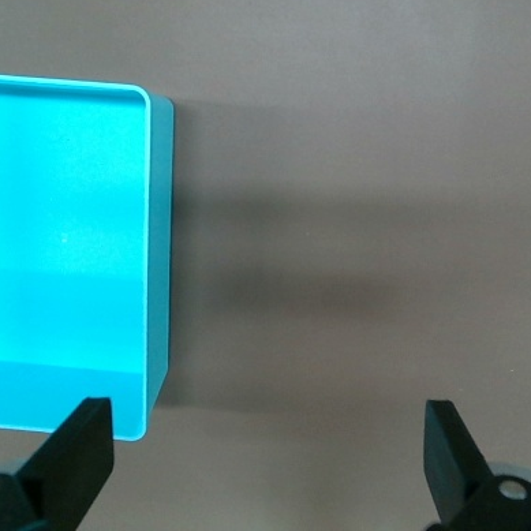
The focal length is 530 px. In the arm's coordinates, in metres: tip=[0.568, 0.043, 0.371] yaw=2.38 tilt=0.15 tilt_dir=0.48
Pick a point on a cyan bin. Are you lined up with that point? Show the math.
Cyan bin: at (157, 246)
Where the gripper would land: (312, 184)
Error right in the picture ≈ -0.142 m
Error up in the picture ≈ -0.044 m
Picture right, in the arm's axes = (cos(yaw), sin(yaw)) = (cos(2.38), sin(2.38)) = (-0.724, 0.690)
Picture up, in the arm's axes = (-sin(yaw), cos(yaw)) = (-0.690, -0.724)
Move = error right × picture right + error up × picture up = -0.142 × (-0.724, 0.690) + (-0.044) × (-0.690, -0.724) = (0.133, -0.066) m
Target = tip + move = (0.568, 0.043) + (0.133, -0.066) = (0.701, -0.023) m
Length of the move = √(0.133² + (-0.066)²) = 0.148 m
Lined up (within 0.02 m)? 0.148 ≥ 0.02, so no
